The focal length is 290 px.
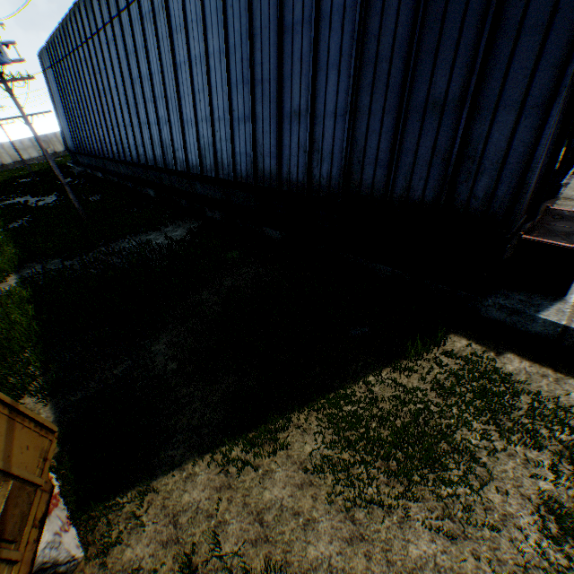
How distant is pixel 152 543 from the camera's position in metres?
4.47

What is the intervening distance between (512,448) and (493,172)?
5215mm

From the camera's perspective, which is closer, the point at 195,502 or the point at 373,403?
the point at 195,502

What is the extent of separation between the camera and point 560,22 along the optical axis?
471 cm

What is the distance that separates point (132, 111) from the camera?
18.3m

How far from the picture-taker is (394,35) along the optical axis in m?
6.49

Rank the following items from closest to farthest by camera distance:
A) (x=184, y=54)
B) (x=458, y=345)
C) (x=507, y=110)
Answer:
(x=507, y=110) → (x=458, y=345) → (x=184, y=54)

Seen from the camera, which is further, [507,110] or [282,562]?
[507,110]

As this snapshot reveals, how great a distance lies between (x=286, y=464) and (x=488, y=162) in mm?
7138

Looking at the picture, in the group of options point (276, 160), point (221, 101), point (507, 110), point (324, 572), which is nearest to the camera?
point (324, 572)

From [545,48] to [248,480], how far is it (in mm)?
9013

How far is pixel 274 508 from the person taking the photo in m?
4.60

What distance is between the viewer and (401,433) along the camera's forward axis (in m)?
5.15

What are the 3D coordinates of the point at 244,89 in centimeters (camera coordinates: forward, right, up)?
(1044, -155, 719)

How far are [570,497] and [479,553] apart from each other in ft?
5.40

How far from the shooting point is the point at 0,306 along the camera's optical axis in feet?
36.1

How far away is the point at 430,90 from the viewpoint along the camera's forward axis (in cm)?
629

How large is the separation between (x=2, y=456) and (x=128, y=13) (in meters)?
20.1

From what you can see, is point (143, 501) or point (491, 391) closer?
point (143, 501)

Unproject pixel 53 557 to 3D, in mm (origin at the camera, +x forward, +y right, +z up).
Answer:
(4031, -3282, -3798)

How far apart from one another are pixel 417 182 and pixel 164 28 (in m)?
13.9

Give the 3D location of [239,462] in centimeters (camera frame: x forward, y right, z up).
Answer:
(506, -85, -309)

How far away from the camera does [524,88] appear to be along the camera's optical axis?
17.2 feet
